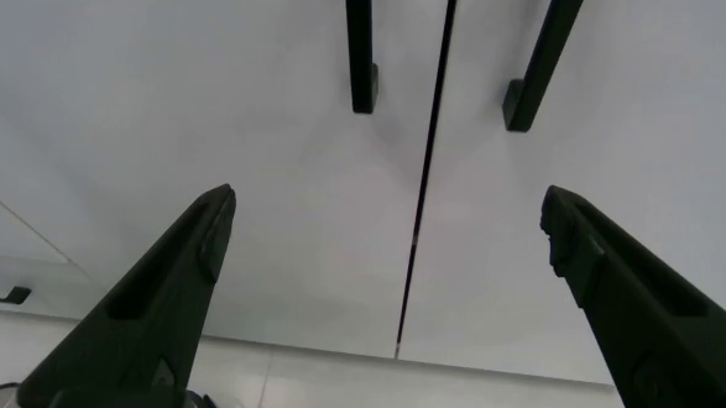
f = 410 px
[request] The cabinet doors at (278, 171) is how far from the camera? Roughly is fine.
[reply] 28 cm
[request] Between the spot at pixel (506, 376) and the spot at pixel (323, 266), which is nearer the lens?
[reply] the spot at pixel (323, 266)
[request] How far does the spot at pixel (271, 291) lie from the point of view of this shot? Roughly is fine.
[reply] 45 cm
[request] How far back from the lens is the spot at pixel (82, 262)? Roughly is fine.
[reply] 48 cm
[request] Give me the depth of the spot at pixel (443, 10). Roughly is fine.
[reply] 18 cm
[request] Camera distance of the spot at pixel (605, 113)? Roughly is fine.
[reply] 21 cm
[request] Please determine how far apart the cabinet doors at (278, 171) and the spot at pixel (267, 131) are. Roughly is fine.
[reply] 4 cm
